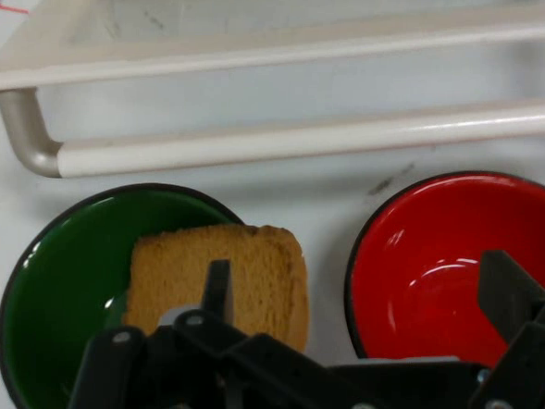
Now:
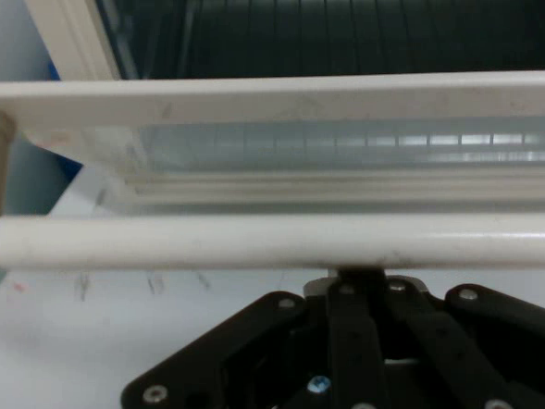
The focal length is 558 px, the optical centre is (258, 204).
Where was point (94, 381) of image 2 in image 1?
[74, 108]
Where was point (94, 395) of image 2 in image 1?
[76, 118]
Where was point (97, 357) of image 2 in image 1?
[74, 90]
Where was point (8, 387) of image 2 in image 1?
[0, 119]
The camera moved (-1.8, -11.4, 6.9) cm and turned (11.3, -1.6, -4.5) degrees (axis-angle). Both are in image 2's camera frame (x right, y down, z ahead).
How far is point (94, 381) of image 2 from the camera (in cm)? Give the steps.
In image 1: (74, 108)
Lens distortion: small
With the camera's turn undone = (74, 108) rotated by (-11.3, 1.6, 4.5) degrees = (98, 206)
Disparity in y = 206 - 381 = -175 px
Pixels from centre = 206 - 204 = 2 px
Depth = (focal length * move down - pixels from centre * move ahead) / disparity = (558 * (-11.4) - 2 * 6.9) / (-175) = (-6361.2 - 13.8) / (-175) = -6375 / (-175) = 36.4 cm
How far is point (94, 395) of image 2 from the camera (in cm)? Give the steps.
In image 1: (76, 118)
Lens distortion: small
With the camera's turn undone = (76, 118) rotated by (-11.3, 1.6, 4.5) degrees = (98, 216)
Disparity in y = 216 - 395 = -179 px
Pixels from centre = 216 - 204 = 12 px
Depth = (focal length * move down - pixels from centre * move ahead) / disparity = (558 * (-11.4) - 12 * 6.9) / (-179) = (-6361.2 - 82.8) / (-179) = -6444 / (-179) = 36.0 cm
